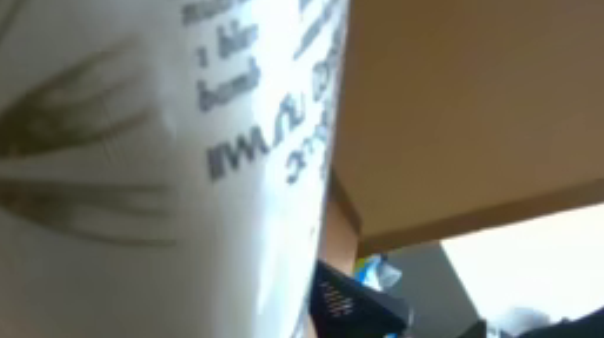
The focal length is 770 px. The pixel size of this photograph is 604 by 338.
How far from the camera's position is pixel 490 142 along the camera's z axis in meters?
0.966

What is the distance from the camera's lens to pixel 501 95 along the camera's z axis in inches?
36.63

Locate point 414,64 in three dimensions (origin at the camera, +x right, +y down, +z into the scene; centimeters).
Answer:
(12.9, -12.4, 92.9)

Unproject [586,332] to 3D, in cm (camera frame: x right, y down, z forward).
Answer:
(92.8, 53.9, 273.2)

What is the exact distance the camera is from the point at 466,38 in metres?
0.900

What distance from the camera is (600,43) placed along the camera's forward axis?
87.3cm

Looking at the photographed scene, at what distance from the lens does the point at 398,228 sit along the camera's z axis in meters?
1.066

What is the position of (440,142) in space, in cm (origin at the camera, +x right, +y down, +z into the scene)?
(16.6, -3.5, 98.1)

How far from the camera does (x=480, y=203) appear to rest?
1.017m

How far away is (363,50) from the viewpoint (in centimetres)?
93.3

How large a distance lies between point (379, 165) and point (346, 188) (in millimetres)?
59

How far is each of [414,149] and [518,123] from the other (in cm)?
12.5

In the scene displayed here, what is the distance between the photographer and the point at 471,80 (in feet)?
3.039

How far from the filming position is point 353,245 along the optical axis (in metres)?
1.035
